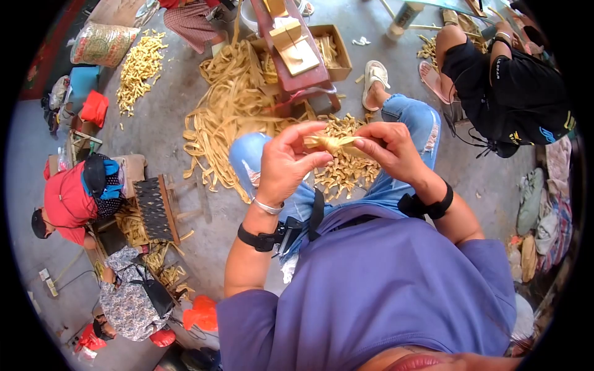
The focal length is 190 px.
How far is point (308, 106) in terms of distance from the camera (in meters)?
0.830

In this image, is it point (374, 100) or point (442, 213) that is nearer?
point (442, 213)

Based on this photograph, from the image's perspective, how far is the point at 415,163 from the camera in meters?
0.226

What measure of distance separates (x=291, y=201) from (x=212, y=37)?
0.923 metres

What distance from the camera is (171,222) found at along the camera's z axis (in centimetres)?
69.7

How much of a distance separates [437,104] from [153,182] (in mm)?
1487

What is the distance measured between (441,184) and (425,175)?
40mm

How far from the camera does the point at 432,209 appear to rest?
0.256 meters

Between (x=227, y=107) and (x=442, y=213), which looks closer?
(x=442, y=213)

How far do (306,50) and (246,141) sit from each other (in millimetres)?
271

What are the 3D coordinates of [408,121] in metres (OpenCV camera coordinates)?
(0.281, -0.150, 0.391)

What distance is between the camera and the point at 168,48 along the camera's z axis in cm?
87.7

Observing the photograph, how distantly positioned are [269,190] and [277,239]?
0.358ft

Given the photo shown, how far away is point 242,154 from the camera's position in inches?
15.10

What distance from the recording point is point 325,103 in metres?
0.808

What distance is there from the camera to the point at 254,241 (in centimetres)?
29.1

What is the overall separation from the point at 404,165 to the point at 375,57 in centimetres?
84.8

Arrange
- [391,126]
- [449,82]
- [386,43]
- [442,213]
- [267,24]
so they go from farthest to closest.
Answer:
1. [386,43]
2. [449,82]
3. [267,24]
4. [442,213]
5. [391,126]

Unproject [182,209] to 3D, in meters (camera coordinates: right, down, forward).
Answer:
(-0.721, 0.175, 1.060)

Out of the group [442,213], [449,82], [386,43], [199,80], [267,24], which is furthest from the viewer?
[199,80]

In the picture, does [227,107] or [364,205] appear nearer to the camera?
[364,205]

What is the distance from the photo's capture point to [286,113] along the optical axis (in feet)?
2.511

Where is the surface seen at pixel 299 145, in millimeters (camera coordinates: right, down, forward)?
(8, -56, 286)
